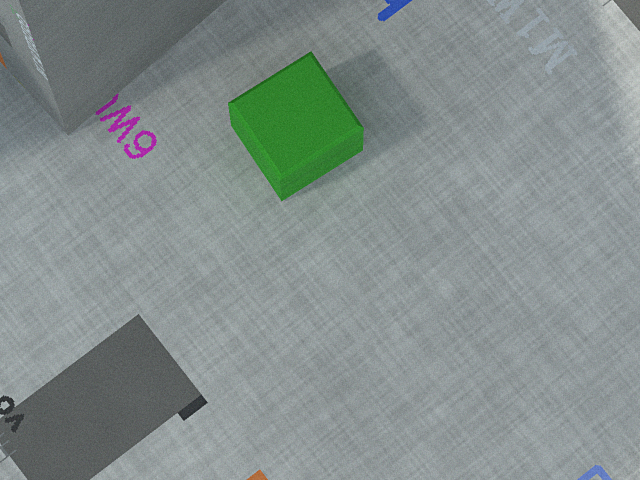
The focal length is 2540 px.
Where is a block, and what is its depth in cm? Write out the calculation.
Pixel: (296, 126)
Edge pixels: (250, 154), (341, 97)
Apparent size = sqrt((341 - 250)^2 + (154 - 97)^2) = 107 px
True size ≈ 3.8 cm
Distance = focal length * true size / apparent size = 2540 * 3.8 / 107 = 90.2 cm
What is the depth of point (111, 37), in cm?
81.8
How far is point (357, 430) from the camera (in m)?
0.84
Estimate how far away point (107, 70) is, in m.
0.84
